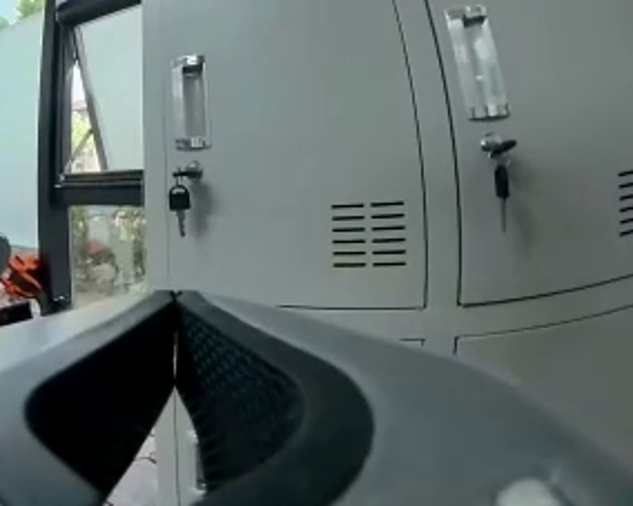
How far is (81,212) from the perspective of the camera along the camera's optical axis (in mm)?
1111

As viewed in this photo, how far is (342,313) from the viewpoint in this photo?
0.315 metres

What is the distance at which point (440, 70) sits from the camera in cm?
26.6

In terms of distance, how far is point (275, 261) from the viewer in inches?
12.19

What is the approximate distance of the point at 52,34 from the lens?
2.822 feet

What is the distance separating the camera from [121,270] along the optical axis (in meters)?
1.155

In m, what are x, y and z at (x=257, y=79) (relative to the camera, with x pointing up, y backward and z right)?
(0.155, -0.277, -0.046)

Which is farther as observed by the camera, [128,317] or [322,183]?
[322,183]

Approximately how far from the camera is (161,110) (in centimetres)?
29.0

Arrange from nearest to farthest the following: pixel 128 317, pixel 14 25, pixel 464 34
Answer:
1. pixel 128 317
2. pixel 464 34
3. pixel 14 25

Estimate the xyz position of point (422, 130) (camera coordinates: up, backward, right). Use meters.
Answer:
(0.094, -0.278, 0.091)

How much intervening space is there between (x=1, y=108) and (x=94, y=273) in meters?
0.926

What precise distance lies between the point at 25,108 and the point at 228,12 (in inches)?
54.07

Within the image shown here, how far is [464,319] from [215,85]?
30.3 centimetres

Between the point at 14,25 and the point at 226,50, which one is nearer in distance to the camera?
the point at 226,50

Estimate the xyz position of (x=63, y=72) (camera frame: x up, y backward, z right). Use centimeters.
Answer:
(67.3, -93.1, -97.5)

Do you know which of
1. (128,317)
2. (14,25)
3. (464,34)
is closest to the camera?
(128,317)

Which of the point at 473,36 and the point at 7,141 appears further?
the point at 7,141

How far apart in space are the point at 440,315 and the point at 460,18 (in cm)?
24.6

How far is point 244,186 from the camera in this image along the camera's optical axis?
0.298 meters

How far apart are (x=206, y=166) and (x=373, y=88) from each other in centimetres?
16.6

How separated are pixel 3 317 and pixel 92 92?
37.68 inches

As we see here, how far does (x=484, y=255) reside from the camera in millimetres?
297
